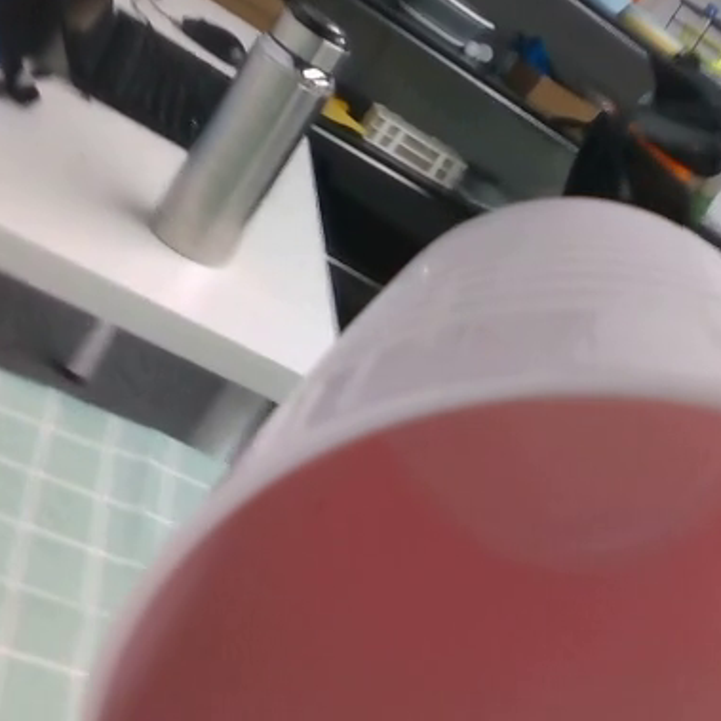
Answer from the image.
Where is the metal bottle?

The metal bottle is standing on the white table.

Give an estimate of the overall length of the steel flask @ (250, 145). [cm]

25.2 cm.

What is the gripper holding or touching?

can't tell; no gripper fingers are clearly visible

How much jaw opening does the steel flask @ (250, 145) require, in cm?

7.3 cm.

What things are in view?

metal bottle, white table, white and red rounded object, pale green checked surface, cluttered dark shelves

